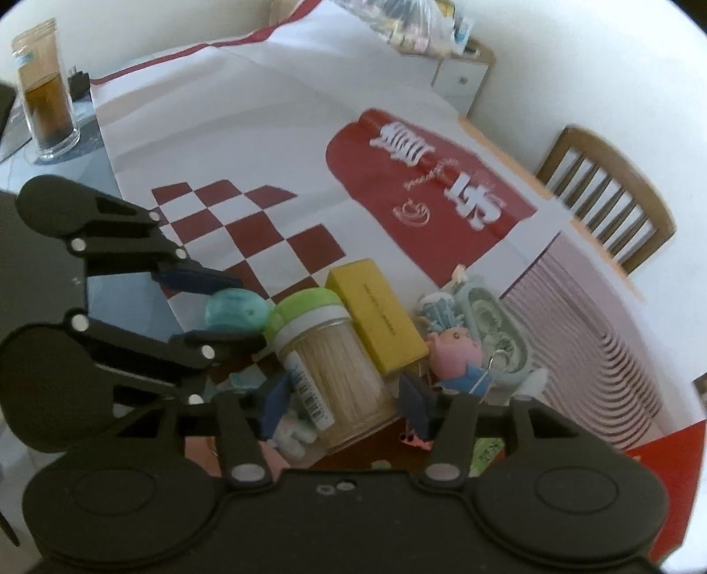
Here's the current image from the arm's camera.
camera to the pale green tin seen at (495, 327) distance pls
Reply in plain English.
Looking through the camera, the pale green tin seen at (495, 327) is about 21.5 centimetres away.
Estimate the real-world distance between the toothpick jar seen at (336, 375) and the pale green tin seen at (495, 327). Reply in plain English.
The real-world distance between the toothpick jar seen at (336, 375) and the pale green tin seen at (495, 327) is approximately 13.4 centimetres.
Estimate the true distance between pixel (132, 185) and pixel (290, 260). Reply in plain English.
In the real scene, pixel (132, 185) and pixel (290, 260) are separated by 17.6 centimetres, point to point.
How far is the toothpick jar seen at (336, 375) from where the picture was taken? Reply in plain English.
From the viewpoint of this photo, the toothpick jar seen at (336, 375) is 13.7 centimetres away.
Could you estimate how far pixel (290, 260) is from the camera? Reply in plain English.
The distance between the lens and pixel (290, 260) is 22.3 centimetres.
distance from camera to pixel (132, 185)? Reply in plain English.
In camera coordinates, pixel (132, 185) has a depth of 24.0 centimetres.
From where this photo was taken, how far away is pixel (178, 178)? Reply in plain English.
Relative to the camera, pixel (178, 178) sits at a depth of 25.3 centimetres.
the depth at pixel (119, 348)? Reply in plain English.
Seen from the camera, pixel (119, 348) lies at a depth of 10.4 centimetres.
